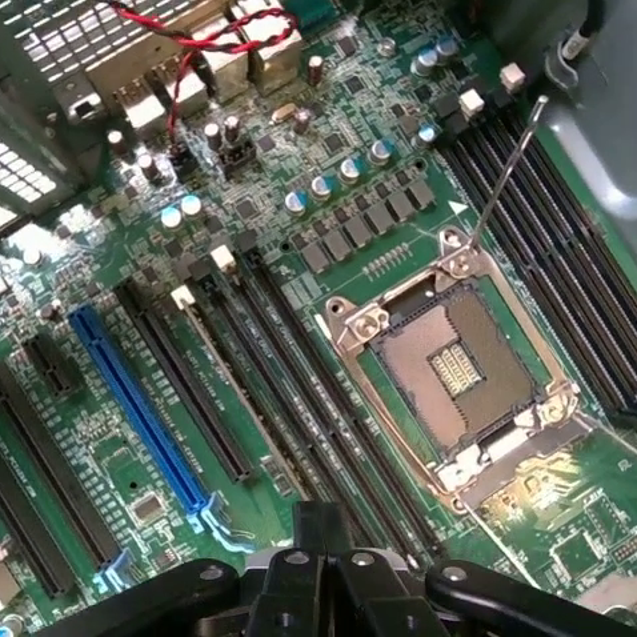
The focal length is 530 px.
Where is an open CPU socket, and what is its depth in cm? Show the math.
Pixel: (453, 357)
Endpoints: (400, 284), (517, 466)
Size in pixels = sqrt((517 - 400)**2 + (466 - 284)**2) = 216 px
Physical size ~ 8.5 cm
Depth = focal length * physical size / size in pixels = 530 * 8.5 / 216 = 20.9 cm
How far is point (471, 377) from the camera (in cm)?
21.6
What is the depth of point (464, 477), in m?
0.206
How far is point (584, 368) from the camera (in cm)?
21.3
